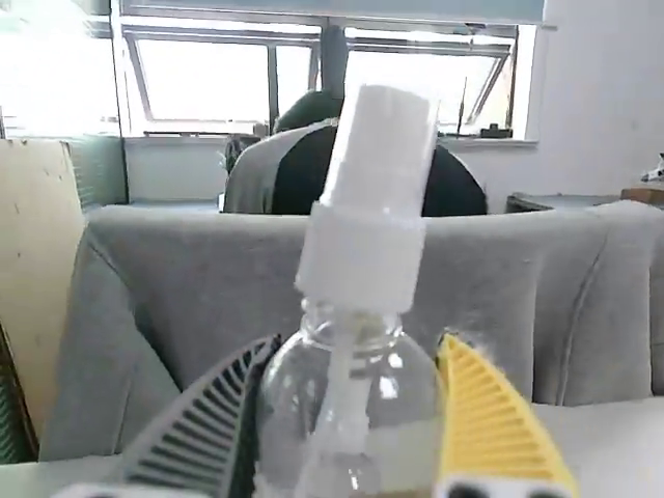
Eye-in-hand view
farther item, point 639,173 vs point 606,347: point 639,173
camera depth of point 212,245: 360 mm
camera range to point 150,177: 2216 mm
